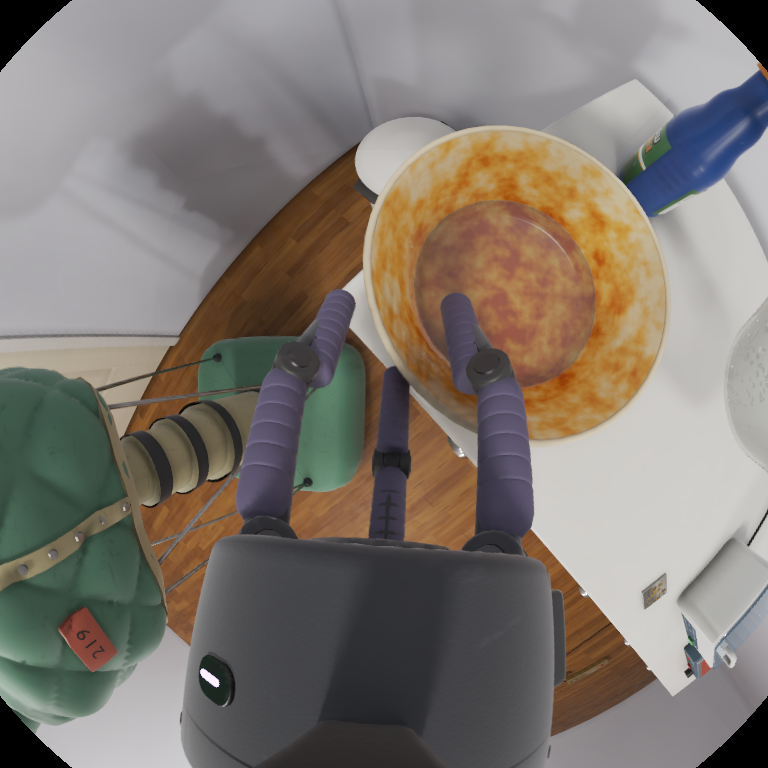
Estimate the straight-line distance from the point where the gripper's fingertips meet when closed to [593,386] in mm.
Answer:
108

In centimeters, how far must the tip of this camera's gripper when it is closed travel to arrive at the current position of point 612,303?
13.4

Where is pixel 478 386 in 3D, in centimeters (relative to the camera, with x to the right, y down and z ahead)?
(2.7, 0.1, 8.2)

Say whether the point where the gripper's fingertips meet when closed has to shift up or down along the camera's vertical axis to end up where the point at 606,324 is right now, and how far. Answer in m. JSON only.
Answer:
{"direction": "up", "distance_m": 0.018}

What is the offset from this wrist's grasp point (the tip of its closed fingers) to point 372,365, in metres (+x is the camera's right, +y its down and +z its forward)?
(-0.041, -0.040, 0.788)

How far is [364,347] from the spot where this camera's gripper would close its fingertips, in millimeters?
794

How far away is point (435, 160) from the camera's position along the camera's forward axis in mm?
114

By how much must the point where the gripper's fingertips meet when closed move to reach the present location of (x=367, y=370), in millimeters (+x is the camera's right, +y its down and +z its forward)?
(-57, -25, 792)

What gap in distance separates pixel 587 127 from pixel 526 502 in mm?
295

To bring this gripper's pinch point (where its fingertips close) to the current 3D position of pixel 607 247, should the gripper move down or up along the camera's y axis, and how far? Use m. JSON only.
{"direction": "up", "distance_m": 0.063}

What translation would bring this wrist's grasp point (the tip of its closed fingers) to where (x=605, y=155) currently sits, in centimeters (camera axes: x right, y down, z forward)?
(17.7, -17.1, 1.6)

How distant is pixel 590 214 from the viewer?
0.12m

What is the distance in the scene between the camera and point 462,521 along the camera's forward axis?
936 millimetres

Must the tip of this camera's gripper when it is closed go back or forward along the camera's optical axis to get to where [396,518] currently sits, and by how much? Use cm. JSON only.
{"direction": "back", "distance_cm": 2.5}

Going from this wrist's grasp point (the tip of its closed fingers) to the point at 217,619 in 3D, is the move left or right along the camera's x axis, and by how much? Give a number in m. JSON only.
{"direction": "left", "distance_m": 0.031}

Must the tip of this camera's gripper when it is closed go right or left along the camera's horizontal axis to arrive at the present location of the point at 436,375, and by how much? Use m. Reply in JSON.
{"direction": "right", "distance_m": 0.019}

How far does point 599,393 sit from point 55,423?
367 mm

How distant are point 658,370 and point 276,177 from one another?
40.45 inches

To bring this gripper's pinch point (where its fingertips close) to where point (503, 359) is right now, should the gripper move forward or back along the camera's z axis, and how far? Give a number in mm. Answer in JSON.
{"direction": "back", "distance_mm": 49}

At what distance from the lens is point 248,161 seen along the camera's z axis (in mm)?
608
